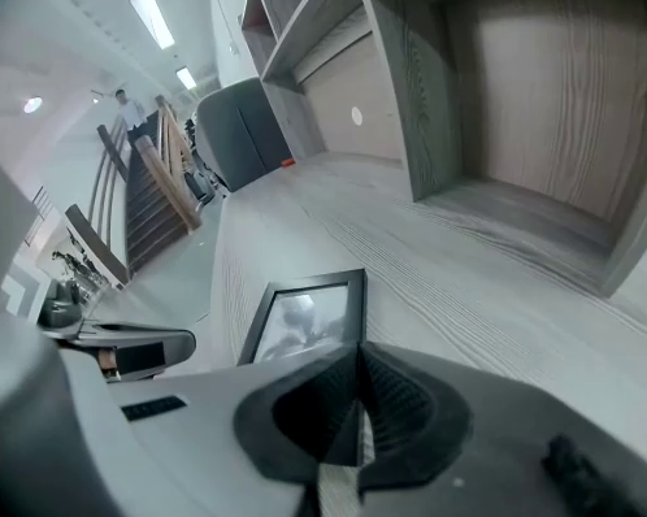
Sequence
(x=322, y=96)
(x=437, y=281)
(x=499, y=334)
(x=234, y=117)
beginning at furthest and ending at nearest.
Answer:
1. (x=234, y=117)
2. (x=322, y=96)
3. (x=437, y=281)
4. (x=499, y=334)

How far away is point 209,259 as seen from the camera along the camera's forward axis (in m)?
1.552

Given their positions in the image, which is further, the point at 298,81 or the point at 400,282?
the point at 298,81

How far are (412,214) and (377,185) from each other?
0.130 meters

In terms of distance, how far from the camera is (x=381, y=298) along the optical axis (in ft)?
0.553

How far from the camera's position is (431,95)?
0.576ft

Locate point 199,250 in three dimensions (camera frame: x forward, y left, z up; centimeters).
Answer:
(181.9, 121.3, 7.0)

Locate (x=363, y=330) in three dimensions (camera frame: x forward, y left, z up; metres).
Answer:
(0.146, -0.029, -0.056)

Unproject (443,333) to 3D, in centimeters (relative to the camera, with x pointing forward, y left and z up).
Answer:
(12.4, -8.7, -5.8)

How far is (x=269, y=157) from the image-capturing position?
81.5 cm

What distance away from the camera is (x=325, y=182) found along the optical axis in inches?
17.51

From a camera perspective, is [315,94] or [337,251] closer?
[337,251]

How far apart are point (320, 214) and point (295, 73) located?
603 millimetres

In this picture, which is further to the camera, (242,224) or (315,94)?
(315,94)

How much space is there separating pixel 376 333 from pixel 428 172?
227 millimetres

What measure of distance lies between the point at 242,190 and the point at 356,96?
0.542 metres

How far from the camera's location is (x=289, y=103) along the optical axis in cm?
60.2

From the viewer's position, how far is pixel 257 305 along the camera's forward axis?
226mm

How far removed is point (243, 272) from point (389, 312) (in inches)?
8.70

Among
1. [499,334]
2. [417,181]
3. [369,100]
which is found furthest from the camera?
[369,100]

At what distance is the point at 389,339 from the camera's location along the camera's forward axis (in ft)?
0.459

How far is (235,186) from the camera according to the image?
82.1 cm

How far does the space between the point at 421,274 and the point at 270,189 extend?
0.533m
